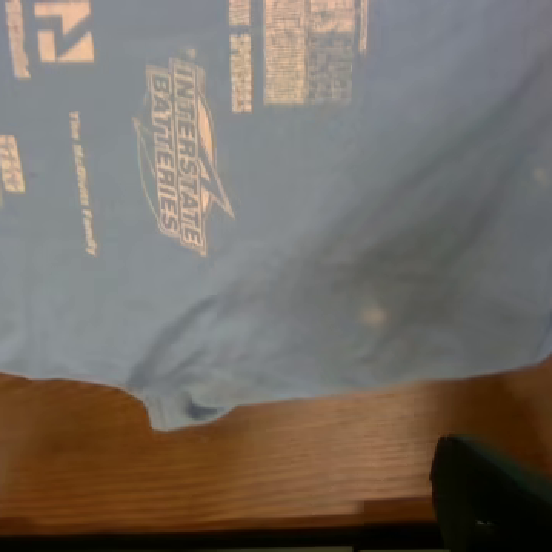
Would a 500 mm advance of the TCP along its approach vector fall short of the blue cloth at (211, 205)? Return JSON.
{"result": false}
